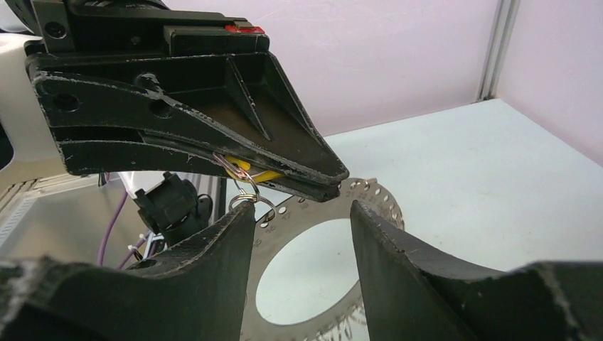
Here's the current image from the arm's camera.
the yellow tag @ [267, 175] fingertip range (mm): 27
